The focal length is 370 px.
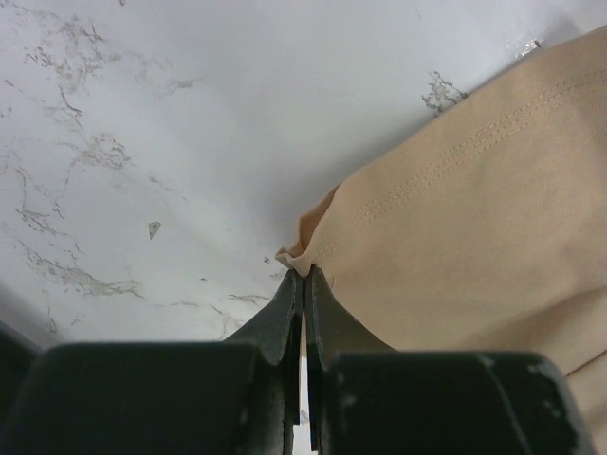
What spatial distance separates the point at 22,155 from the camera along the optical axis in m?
0.190

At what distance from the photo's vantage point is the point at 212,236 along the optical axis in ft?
0.625

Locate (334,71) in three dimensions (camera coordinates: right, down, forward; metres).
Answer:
(0.010, -0.064, 0.151)

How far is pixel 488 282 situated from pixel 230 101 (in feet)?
0.463

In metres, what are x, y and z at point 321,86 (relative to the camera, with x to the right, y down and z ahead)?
(0.005, -0.059, 0.154)

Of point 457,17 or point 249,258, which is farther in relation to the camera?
point 249,258

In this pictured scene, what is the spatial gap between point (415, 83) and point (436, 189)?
0.044 metres

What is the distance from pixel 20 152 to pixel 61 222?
0.132ft

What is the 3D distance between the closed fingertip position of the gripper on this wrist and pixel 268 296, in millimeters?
57

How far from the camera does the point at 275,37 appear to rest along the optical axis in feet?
0.491

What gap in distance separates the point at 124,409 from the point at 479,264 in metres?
0.164

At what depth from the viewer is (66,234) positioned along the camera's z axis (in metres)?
0.205

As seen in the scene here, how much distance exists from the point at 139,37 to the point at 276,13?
61 millimetres

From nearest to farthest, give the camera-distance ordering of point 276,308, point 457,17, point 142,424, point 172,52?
1. point 142,424
2. point 276,308
3. point 457,17
4. point 172,52

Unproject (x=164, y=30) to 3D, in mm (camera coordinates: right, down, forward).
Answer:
(-61, -84, 155)

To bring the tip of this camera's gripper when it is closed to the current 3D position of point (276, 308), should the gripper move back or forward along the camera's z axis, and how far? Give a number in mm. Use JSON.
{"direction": "back", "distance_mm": 50}

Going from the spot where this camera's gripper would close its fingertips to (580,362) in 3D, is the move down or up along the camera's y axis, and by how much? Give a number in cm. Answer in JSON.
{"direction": "down", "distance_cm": 4.4}

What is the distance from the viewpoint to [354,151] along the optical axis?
0.533ft

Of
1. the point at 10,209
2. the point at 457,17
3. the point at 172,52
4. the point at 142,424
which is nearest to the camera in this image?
the point at 142,424

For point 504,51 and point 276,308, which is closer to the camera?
point 276,308

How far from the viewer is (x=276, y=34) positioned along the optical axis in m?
0.149

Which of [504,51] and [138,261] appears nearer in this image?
[504,51]

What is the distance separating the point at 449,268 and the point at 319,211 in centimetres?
6.5

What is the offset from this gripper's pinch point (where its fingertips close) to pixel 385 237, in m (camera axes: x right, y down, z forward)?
(0.036, -0.015, 0.016)

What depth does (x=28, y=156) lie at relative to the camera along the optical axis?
0.190 metres

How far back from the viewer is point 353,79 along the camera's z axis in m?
0.151

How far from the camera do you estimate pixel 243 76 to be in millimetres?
158
